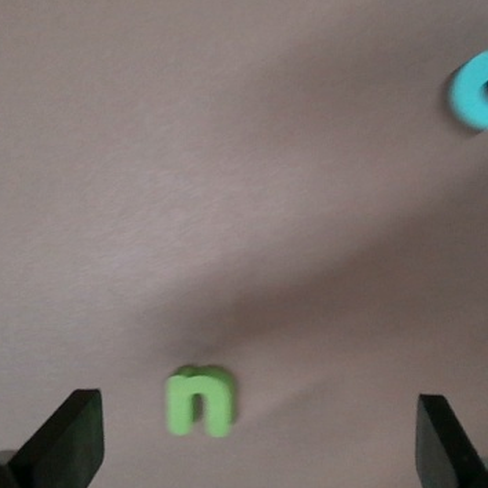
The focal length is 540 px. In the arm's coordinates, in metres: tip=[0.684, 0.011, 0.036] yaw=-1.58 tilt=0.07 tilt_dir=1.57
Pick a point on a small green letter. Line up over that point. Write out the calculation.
Small green letter: at (199, 390)
Spot straight below the gripper: (273, 373)
Error right in the image ≈ -0.027 m
Error up in the image ≈ -0.003 m
Image right, in the arm's axes = (cos(yaw), sin(yaw)) = (cos(-1.58), sin(-1.58)) = (-0.009, -1.000)
Image up, in the arm's axes = (-sin(yaw), cos(yaw)) = (1.000, -0.009)
Move = error right * image right + error up * image up = -0.027 * (-0.009, -1.000) + (-0.003) * (1.000, -0.009) = (-0.003, 0.027) m
New position = tip + move = (0.684, 0.011) + (-0.003, 0.027) = (0.681, 0.038) m
Distance to move = sqrt((-0.003)^2 + 0.027^2) = 0.027 m
Lined up to begin with (within 0.02 m)? 0.027 >= 0.02, so no
